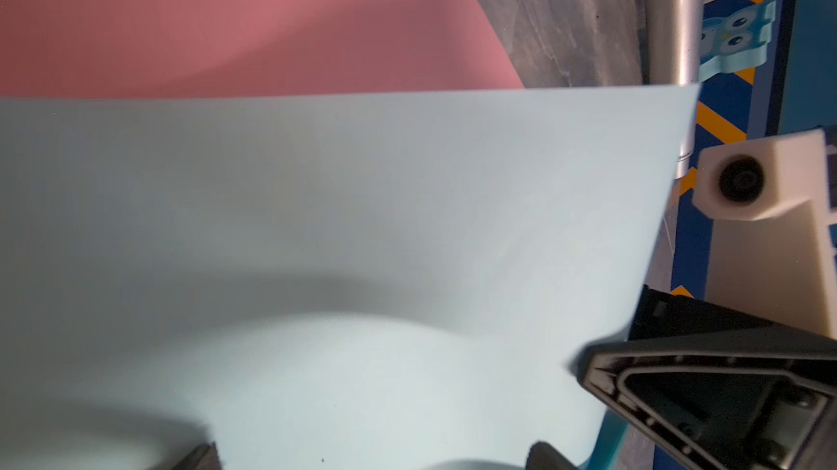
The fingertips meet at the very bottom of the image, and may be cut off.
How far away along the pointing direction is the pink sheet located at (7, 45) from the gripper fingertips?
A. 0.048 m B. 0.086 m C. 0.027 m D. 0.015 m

D

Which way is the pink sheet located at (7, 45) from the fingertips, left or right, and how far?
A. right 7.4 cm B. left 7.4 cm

B

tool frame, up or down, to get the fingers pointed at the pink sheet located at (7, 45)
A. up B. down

A

